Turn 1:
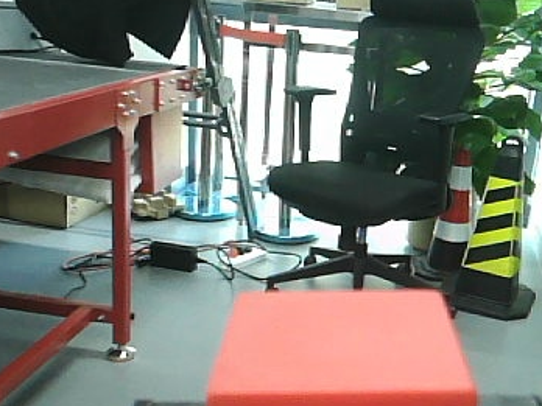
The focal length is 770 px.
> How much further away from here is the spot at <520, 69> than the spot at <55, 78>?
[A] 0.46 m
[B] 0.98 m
B
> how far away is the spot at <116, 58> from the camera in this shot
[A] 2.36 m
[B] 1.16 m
A
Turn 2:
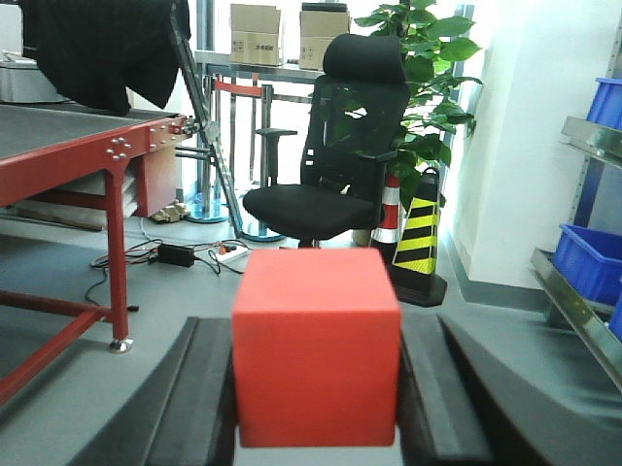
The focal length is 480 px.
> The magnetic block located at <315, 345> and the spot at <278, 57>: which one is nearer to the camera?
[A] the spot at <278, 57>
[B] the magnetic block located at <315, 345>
B
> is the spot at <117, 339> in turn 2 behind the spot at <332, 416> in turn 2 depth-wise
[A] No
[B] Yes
B
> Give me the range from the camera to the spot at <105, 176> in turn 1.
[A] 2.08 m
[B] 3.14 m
A
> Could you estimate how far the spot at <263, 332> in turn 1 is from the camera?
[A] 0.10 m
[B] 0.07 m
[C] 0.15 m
A
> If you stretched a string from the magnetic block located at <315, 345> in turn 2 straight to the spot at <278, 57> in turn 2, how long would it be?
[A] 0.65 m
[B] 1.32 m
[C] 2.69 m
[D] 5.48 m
C
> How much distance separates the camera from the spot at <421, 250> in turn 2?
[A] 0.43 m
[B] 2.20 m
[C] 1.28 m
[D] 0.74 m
B
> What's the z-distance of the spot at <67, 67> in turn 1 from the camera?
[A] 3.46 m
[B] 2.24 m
B
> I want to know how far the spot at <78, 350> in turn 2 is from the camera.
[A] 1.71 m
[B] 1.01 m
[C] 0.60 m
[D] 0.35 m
A
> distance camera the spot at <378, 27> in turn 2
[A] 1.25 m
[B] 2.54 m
B
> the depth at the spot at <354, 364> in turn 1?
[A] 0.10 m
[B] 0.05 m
A
